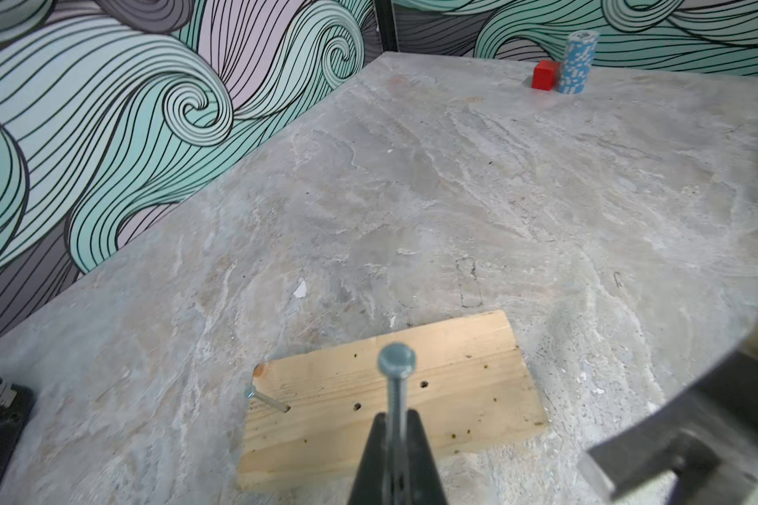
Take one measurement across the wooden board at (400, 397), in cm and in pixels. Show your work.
Real size ~ 20.3 cm
Endpoints: (245, 428), (528, 372)
Size in pixels = sqrt((528 - 245)**2 + (428 - 372)**2) = 288 px
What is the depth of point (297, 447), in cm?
20.2
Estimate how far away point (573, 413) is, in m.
0.21
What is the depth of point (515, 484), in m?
0.20
